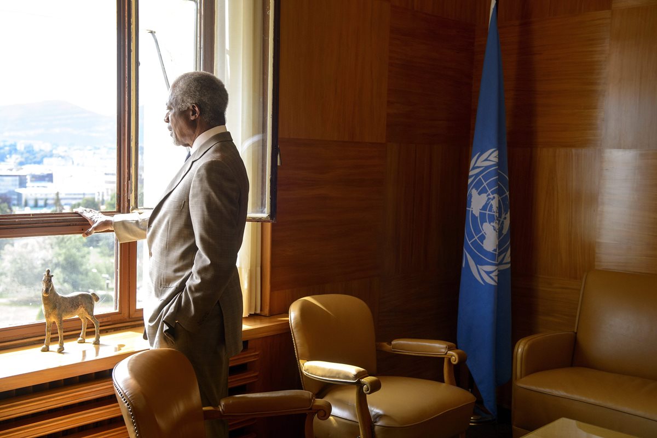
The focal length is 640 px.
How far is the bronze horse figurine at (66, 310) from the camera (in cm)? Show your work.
Edge pixels: (46, 269), (46, 351)
Physical size: about 29.9 cm
Apparent size = 351 - 269 = 82 px
Distance from the camera = focal length * physical size / apparent size = 640 * 29.9 / 82 = 233.4 cm
